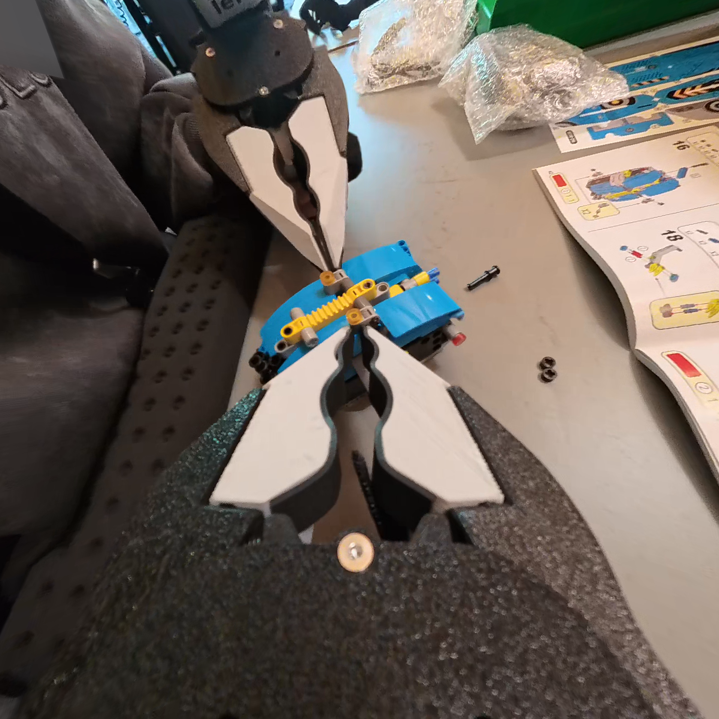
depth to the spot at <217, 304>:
25 centimeters
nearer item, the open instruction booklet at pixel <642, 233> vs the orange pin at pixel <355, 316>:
The orange pin
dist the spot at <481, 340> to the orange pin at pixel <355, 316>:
10 centimeters
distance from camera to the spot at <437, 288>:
17 centimeters
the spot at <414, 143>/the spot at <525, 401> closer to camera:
The spot at <525, 401>
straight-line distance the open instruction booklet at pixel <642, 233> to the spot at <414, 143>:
23 centimeters
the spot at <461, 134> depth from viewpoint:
31 centimeters
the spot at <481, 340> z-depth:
20 centimeters
